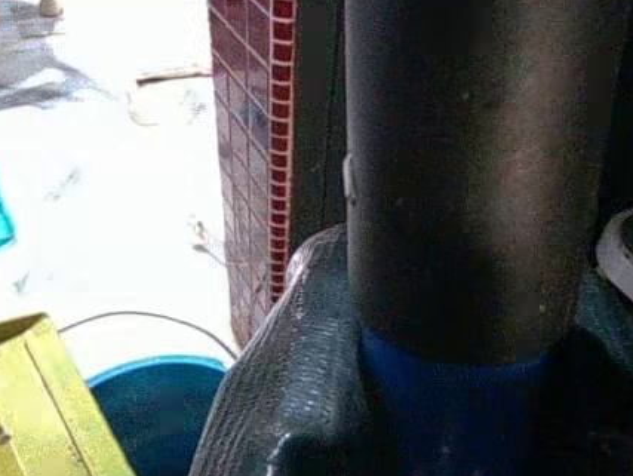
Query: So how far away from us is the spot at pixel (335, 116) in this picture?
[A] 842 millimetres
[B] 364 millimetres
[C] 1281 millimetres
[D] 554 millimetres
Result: D
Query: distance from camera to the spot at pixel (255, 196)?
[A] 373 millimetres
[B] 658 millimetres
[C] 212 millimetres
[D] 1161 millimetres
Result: B
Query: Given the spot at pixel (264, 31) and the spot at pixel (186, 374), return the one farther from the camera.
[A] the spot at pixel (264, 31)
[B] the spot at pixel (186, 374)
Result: B
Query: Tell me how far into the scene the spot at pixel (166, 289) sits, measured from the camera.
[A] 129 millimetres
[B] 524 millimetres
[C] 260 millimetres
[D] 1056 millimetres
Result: D
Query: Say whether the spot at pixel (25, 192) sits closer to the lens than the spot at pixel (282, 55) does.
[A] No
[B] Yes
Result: A
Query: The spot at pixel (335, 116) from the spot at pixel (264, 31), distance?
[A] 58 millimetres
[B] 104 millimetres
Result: B
